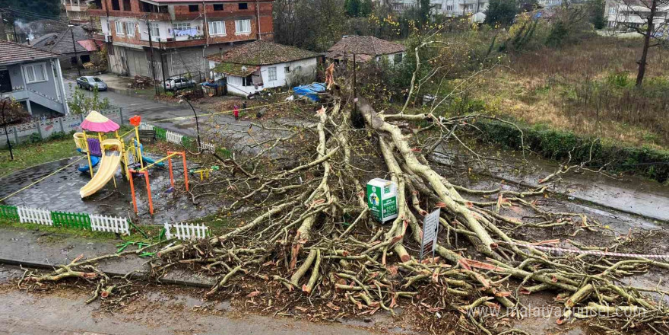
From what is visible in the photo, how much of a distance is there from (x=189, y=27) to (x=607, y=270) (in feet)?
97.5

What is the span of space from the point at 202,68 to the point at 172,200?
22.4 m

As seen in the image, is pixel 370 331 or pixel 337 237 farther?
pixel 337 237

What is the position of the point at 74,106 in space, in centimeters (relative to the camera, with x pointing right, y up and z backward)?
(-1223, 287, -2164)

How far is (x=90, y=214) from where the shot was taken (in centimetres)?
1259

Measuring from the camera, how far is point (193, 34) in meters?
31.8

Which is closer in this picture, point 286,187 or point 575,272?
point 575,272

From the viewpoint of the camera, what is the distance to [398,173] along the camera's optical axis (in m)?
12.0

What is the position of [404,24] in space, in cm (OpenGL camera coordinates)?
(674, 1381, -4466)

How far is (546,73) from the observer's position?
3016 cm

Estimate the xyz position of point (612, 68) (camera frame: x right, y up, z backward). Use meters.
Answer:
(18.09, 6.41, -30.00)

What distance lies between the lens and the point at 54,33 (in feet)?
139

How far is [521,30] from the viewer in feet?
117

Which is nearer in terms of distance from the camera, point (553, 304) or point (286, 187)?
point (553, 304)

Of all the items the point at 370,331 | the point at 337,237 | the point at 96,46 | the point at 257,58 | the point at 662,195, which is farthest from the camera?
the point at 96,46

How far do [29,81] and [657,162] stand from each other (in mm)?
27267

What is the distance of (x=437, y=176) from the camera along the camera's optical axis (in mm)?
11672

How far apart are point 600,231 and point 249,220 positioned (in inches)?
354

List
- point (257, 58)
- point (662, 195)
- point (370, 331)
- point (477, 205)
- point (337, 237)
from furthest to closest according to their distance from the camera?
point (257, 58) → point (662, 195) → point (477, 205) → point (337, 237) → point (370, 331)

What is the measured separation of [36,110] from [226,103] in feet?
31.5

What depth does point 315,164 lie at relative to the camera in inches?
494

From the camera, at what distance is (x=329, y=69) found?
1759cm

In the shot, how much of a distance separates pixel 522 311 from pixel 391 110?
1466cm
